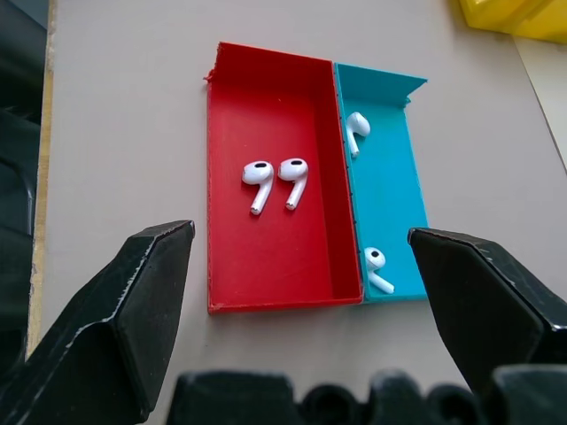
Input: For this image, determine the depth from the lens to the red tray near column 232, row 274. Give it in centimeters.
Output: 19 cm
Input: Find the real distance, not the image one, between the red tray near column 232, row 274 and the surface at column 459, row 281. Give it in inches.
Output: 5 in
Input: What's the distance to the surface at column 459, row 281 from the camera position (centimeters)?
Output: 8 cm
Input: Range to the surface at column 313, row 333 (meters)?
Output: 0.19 m
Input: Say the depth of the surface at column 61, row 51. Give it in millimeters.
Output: 204 mm
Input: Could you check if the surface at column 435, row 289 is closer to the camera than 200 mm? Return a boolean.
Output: true
